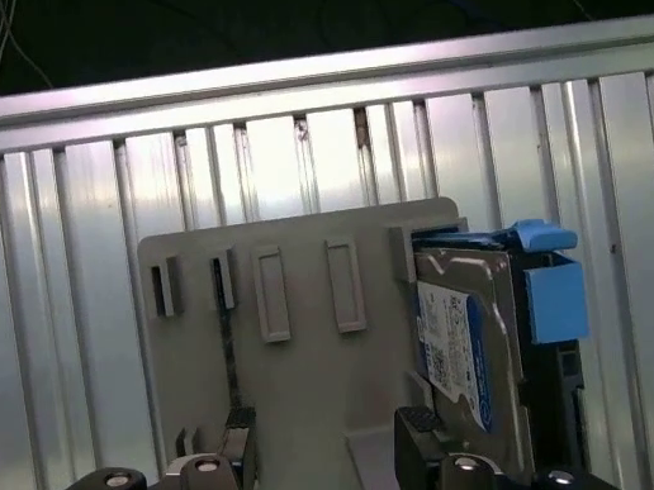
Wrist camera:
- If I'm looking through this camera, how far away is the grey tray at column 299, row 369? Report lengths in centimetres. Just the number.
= 32
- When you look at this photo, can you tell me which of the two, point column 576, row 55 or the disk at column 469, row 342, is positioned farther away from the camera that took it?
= point column 576, row 55
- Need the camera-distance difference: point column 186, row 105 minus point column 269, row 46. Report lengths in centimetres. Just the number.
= -83
